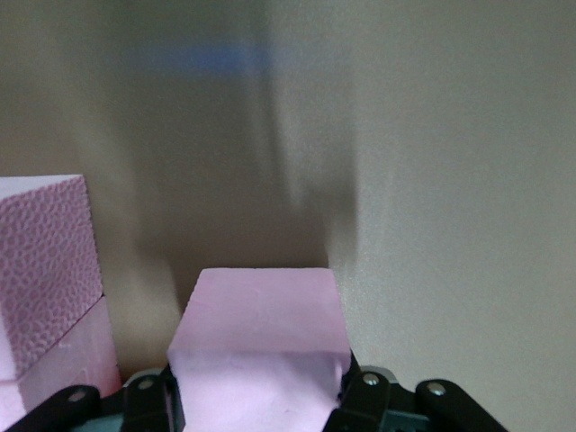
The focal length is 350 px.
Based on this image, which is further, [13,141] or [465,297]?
[465,297]

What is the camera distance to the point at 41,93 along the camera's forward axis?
0.149 metres

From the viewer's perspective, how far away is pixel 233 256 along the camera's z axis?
0.568ft

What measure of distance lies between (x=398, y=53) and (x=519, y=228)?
0.109 metres

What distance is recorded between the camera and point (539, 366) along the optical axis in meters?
0.202

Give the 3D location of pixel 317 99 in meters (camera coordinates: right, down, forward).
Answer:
(0.012, -0.053, 0.157)

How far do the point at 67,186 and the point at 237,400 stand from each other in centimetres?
11.0

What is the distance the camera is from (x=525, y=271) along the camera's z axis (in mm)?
185

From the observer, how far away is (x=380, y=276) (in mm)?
181

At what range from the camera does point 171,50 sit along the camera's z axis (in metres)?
0.148

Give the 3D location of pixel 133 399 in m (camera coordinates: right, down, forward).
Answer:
(-0.047, 0.054, 0.103)

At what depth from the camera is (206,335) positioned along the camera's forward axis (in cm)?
12.2

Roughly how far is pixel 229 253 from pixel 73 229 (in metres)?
0.068

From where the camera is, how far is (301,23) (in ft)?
0.487

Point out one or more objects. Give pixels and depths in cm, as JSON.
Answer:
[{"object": "pink cube", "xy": [260, 347], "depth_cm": 11.6}]

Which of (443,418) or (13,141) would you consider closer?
(443,418)

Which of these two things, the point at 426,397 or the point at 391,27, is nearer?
the point at 426,397

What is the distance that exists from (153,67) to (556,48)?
7.12 inches
